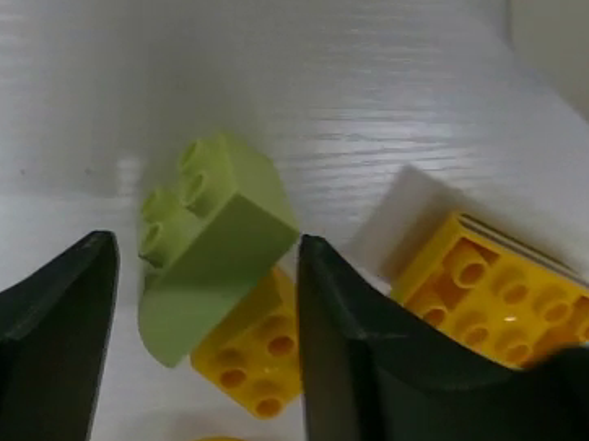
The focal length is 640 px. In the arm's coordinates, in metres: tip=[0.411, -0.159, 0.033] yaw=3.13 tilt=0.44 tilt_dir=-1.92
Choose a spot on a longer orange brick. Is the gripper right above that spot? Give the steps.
Longer orange brick: pixel (501, 287)
Spot straight below the gripper: (195, 249)
Offset right in the picture ≈ 0.081 m
Offset up in the picture ≈ -0.019 m
Picture right, in the arm's axes = (cos(yaw), sin(yaw)) = (cos(3.13), sin(3.13)) = (-1.000, 0.012)
Picture up, in the arm's axes = (-sin(yaw), cos(yaw)) = (-0.012, -1.000)
Move = offset right * picture right + offset up * picture up = 0.081 * (-1.000, 0.012) + (-0.019) * (-0.012, -1.000) = (-0.081, 0.020) m
New position = tip + move = (0.411, -0.159) + (-0.081, 0.020) = (0.330, -0.139) m
Length of the move = sqrt((-0.081)^2 + 0.020^2) = 0.083 m
Lined up (within 0.02 m)? 0.083 >= 0.02, so no
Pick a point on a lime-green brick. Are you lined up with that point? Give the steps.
Lime-green brick: pixel (213, 218)
Spot straight below the gripper: (195, 249)
Offset right in the picture ≈ 0.003 m
Offset up in the picture ≈ 0.015 m
Picture right, in the arm's axes = (cos(yaw), sin(yaw)) = (cos(3.13), sin(3.13)) = (-1.000, 0.012)
Picture up, in the arm's axes = (-sin(yaw), cos(yaw)) = (-0.012, -1.000)
Move = offset right * picture right + offset up * picture up = 0.003 * (-1.000, 0.012) + 0.015 * (-0.012, -1.000) = (-0.003, -0.015) m
New position = tip + move = (0.411, -0.159) + (-0.003, -0.015) = (0.408, -0.174) m
Length of the move = sqrt((-0.003)^2 + (-0.015)^2) = 0.015 m
Lined up (within 0.02 m)? 0.015 < 0.02, so yes
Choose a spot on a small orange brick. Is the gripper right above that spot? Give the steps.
Small orange brick: pixel (257, 344)
Spot straight below the gripper: (195, 249)
Offset right in the picture ≈ 0.016 m
Offset up in the picture ≈ -0.032 m
Picture right, in the arm's axes = (cos(yaw), sin(yaw)) = (cos(3.13), sin(3.13)) = (-1.000, 0.012)
Picture up, in the arm's axes = (-sin(yaw), cos(yaw)) = (-0.012, -1.000)
Move = offset right * picture right + offset up * picture up = 0.016 * (-1.000, 0.012) + (-0.032) * (-0.012, -1.000) = (-0.016, 0.032) m
New position = tip + move = (0.411, -0.159) + (-0.016, 0.032) = (0.395, -0.127) m
Length of the move = sqrt((-0.016)^2 + 0.032^2) = 0.036 m
Lined up (within 0.02 m)? 0.036 >= 0.02, so no
